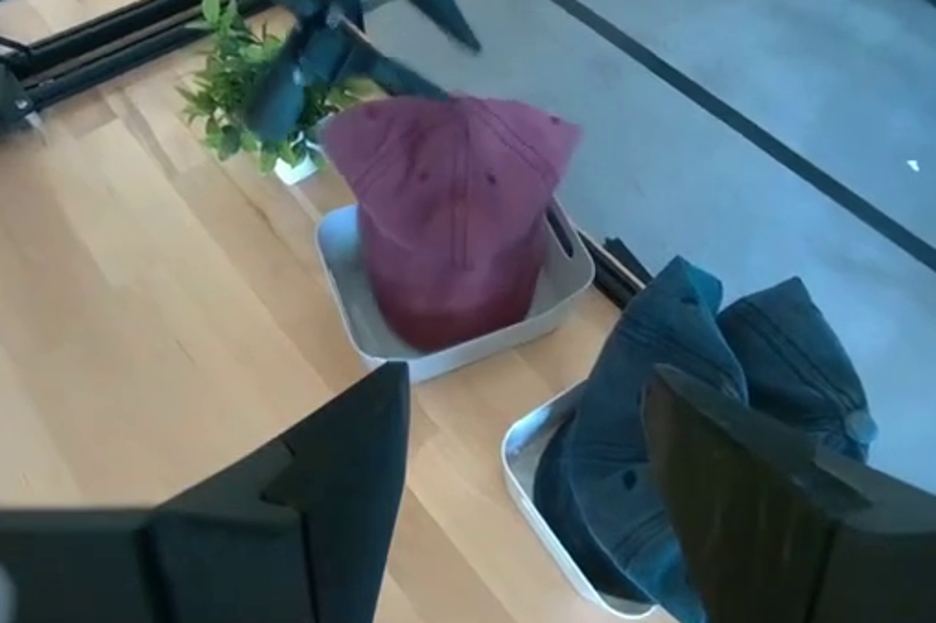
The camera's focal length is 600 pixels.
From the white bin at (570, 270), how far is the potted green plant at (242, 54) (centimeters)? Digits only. 31.5
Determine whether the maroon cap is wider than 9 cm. yep
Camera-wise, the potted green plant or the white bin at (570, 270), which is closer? potted green plant
